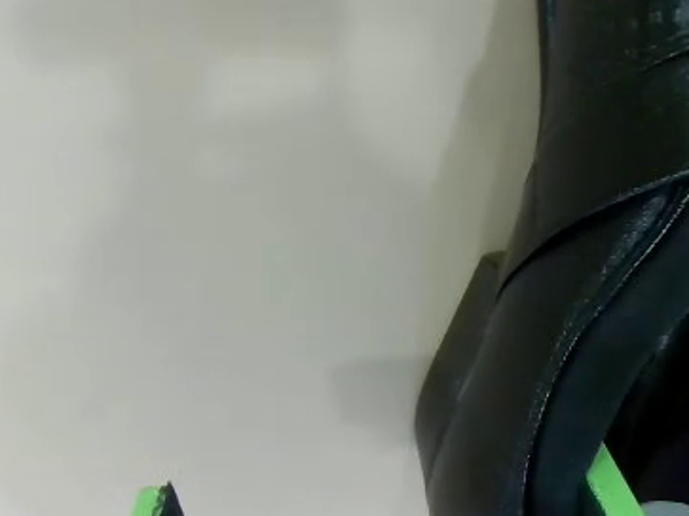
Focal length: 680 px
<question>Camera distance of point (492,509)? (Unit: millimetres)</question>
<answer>120 mm</answer>
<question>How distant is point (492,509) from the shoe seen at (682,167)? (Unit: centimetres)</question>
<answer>6.9 cm</answer>
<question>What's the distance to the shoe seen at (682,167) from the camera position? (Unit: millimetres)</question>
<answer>97 mm</answer>
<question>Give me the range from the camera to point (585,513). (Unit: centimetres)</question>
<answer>11.5 cm</answer>
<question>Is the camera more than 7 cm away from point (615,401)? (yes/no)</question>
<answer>Yes</answer>
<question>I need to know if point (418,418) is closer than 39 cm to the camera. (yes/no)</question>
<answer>Yes</answer>
